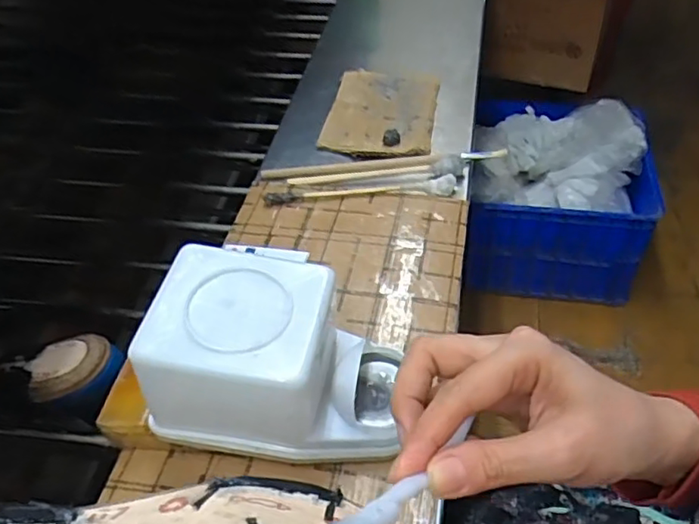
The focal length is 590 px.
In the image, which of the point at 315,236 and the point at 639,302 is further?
the point at 639,302

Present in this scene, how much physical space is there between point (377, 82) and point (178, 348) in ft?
1.732

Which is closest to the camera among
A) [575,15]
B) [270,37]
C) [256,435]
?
[256,435]

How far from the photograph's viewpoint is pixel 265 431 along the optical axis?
41.2cm

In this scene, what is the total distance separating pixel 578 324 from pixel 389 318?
1.134m

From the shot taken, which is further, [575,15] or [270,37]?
[575,15]

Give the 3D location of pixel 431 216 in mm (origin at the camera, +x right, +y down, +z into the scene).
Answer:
(84, -46, 595)

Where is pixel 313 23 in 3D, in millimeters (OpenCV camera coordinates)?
(-61, -417, 1037)

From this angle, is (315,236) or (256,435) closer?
(256,435)

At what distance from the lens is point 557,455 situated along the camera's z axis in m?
0.229

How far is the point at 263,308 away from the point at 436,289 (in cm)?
19.9

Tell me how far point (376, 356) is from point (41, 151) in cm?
69.6

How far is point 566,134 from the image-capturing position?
142.8 centimetres

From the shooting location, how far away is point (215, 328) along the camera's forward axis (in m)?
0.372

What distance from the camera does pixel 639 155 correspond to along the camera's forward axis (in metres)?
1.360

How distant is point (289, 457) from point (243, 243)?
0.790 ft

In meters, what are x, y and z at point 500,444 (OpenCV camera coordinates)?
(0.061, 0.074, 0.237)

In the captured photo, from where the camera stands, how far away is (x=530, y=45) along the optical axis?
1.312 meters

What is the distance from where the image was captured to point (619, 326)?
4.805 ft

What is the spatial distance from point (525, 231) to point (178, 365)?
1118 millimetres

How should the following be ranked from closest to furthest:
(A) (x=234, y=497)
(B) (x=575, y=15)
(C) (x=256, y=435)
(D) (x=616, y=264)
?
(A) (x=234, y=497) < (C) (x=256, y=435) < (B) (x=575, y=15) < (D) (x=616, y=264)

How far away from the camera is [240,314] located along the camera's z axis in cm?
38.0

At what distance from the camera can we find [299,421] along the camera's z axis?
40.3cm
